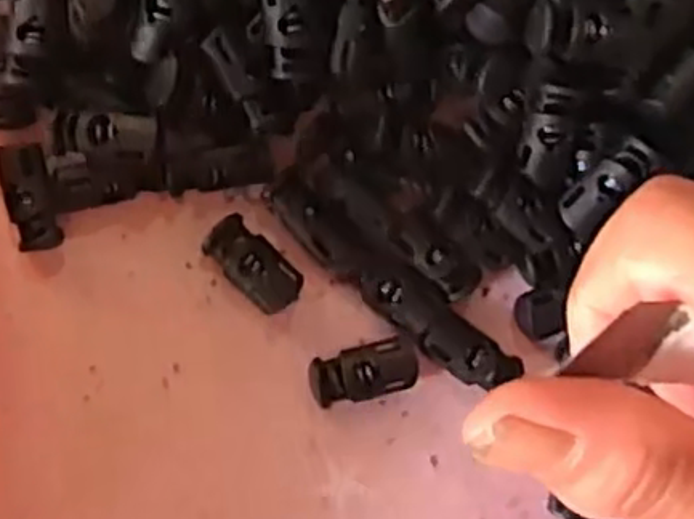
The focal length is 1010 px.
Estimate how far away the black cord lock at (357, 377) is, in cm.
26.4
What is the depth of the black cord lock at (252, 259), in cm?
26.3
